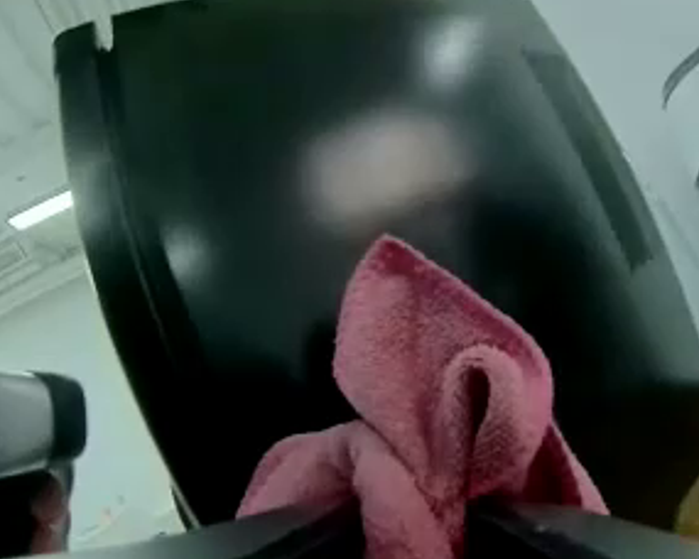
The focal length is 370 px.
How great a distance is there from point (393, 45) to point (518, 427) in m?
0.236

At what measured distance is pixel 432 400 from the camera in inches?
3.80

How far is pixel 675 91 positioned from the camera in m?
0.839

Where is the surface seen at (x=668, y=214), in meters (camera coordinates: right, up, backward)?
(1.065, 0.245, -0.971)

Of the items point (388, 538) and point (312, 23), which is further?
point (312, 23)

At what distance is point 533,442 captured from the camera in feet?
0.279

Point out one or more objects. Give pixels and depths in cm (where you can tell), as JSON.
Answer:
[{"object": "glossy fridge wall", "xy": [354, 180]}, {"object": "cloth", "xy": [427, 425], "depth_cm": 9.5}]

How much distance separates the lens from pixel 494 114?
0.229 m

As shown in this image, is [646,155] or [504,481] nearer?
[504,481]

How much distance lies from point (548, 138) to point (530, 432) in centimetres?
23.4

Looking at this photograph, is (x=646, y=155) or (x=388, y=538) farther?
(x=646, y=155)

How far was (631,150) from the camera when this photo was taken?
106.2 cm

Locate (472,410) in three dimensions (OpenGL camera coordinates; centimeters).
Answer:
(3.2, -3.5, -9.1)

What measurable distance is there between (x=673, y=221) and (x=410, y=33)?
1274 mm

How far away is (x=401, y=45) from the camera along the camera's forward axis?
22.2cm

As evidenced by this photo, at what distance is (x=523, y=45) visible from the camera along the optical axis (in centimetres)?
27.0

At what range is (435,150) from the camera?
0.204 meters

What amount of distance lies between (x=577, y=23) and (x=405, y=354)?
1839mm
